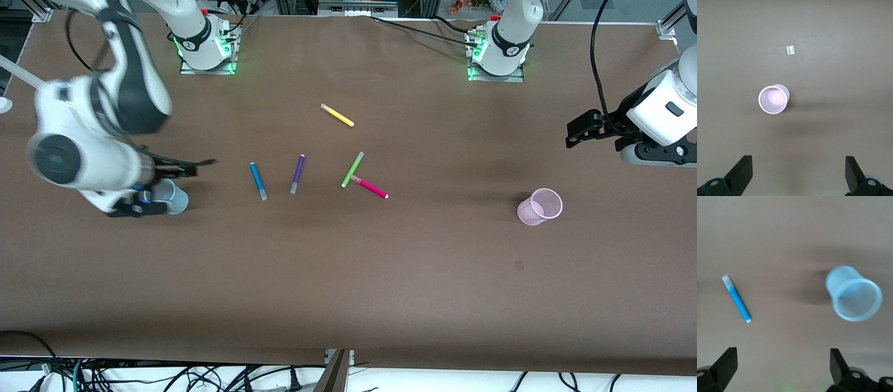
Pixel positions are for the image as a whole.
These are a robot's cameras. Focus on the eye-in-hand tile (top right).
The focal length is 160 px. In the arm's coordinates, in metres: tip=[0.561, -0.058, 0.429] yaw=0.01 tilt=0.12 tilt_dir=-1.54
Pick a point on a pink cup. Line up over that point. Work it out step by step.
Pink cup: pixel (773, 99)
Going straight down, the gripper lands at: (806, 92)
Offset right in the image ≈ -0.121 m
Offset up in the image ≈ -0.024 m
Image right, in the arm's axes = (cos(yaw), sin(yaw)) = (cos(0.01), sin(0.01)) = (1.000, 0.010)
Image up, in the arm's axes = (-sin(yaw), cos(yaw)) = (-0.010, 1.000)
Move = offset right × image right + offset up × image up = -0.121 × (1.000, 0.010) + (-0.024) × (-0.010, 1.000) = (-0.121, -0.025) m
Target = tip + move = (0.561, -0.058) + (-0.121, -0.025) = (0.440, -0.083) m
Length of the move = √((-0.121)² + (-0.025)²) = 0.124 m
Lined up already (within 0.02 m)? 0.124 ≥ 0.02, so no
